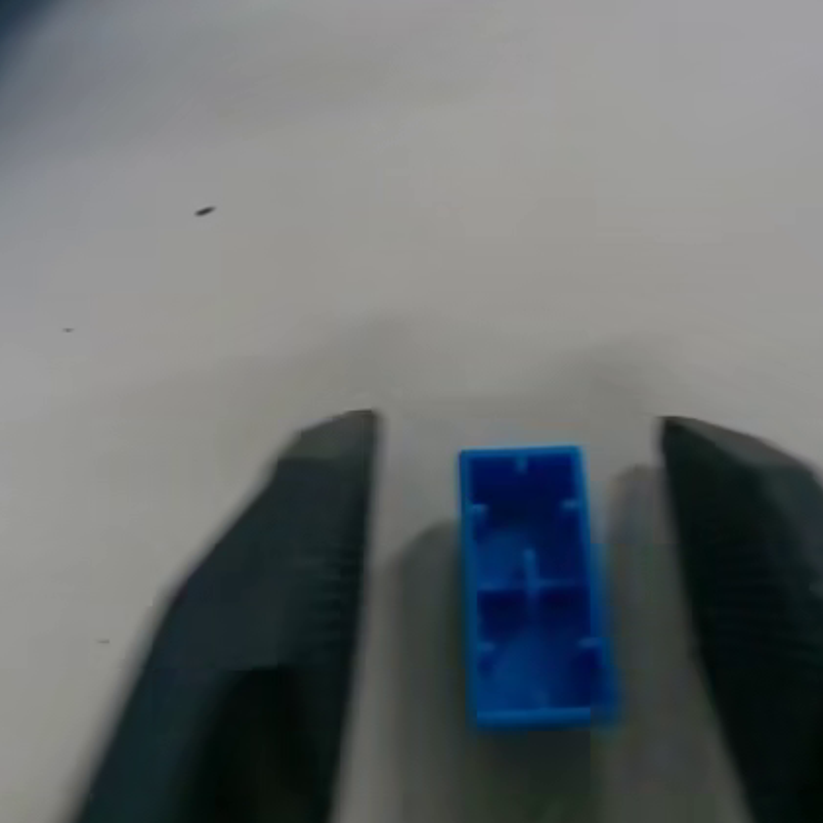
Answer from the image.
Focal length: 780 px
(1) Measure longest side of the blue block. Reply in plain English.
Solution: I'd say 32 mm.
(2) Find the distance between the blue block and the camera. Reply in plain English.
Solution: Close to 95 mm.
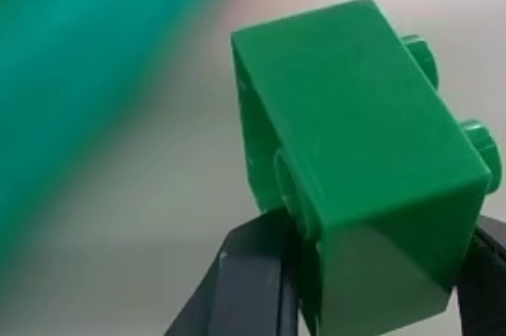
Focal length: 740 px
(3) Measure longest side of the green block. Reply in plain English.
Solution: I'd say 44 mm.
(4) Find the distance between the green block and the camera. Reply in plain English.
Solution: Close to 81 mm.
